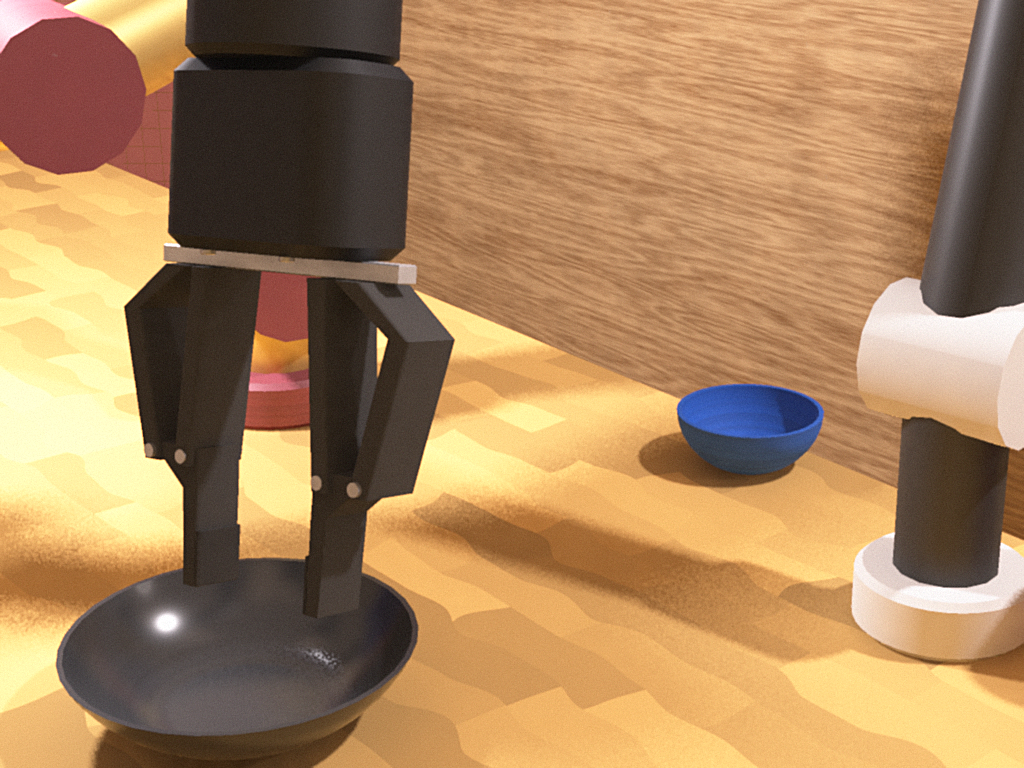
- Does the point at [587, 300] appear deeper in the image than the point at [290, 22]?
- yes
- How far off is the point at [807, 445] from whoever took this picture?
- 111.6 centimetres or so.
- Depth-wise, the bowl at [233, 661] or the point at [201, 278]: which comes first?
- Should be the point at [201, 278].
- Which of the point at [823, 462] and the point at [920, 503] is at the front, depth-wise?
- The point at [920, 503] is nearer.
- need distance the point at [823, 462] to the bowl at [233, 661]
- Approximately 44.0 centimetres.
